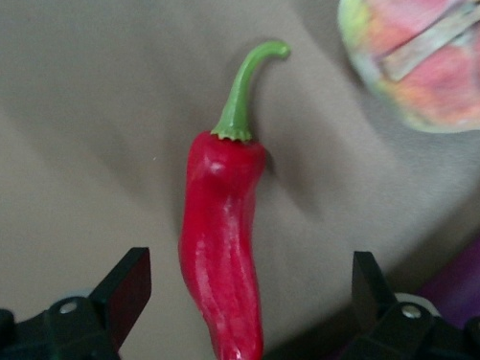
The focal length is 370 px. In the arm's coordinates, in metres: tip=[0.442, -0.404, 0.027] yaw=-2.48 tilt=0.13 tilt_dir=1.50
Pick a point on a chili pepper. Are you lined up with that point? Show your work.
Chili pepper: pixel (221, 256)
Spot straight below the gripper: (251, 274)
Error right in the picture ~ -0.012 m
Error up in the picture ~ 0.011 m
Picture right, in the arm's axes = (cos(yaw), sin(yaw)) = (cos(-2.48), sin(-2.48)) = (-0.789, -0.614)
Picture up, in the arm's axes = (-sin(yaw), cos(yaw)) = (0.614, -0.789)
Move = error right * picture right + error up * picture up = -0.012 * (-0.789, -0.614) + 0.011 * (0.614, -0.789) = (0.016, -0.001) m
Goal = tip + move = (0.442, -0.404) + (0.016, -0.001) = (0.458, -0.405) m
Distance to move = sqrt(0.016**2 + (-0.001)**2) = 0.016 m
Lined up (within 0.02 m)? 0.016 < 0.02, so yes
